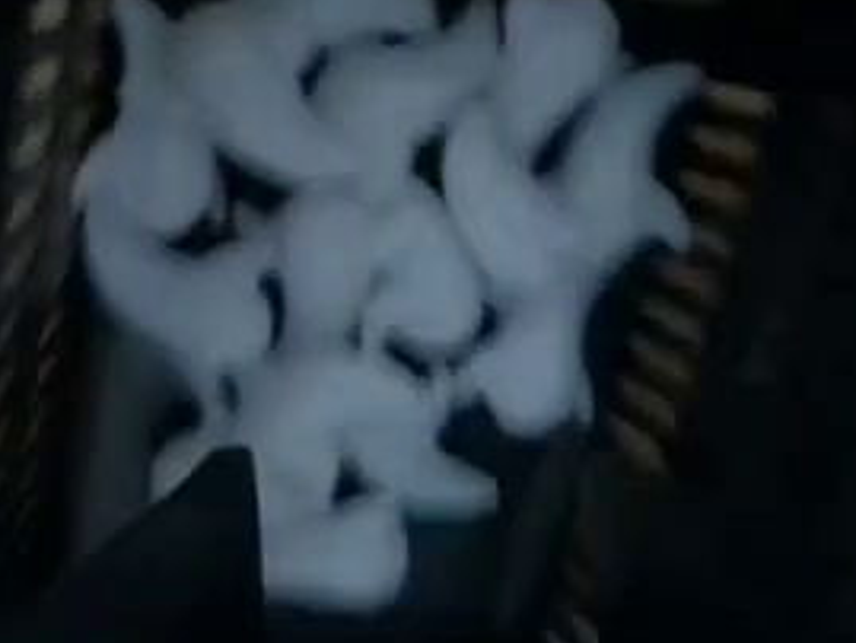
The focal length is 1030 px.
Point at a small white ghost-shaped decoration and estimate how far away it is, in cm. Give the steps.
Location: (558, 55)
Edge pixels: (502, 61), (609, 79)
Span in pixels = sqrt((609 - 502)**2 + (79 - 61)**2) = 109 px
Physical span ~ 1.6 cm
Depth = focal length * physical span / span in pixels = 1030 * 1.6 / 109 = 15.1 cm
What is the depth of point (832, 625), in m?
0.067
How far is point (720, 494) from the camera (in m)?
0.148
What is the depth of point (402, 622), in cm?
18.0
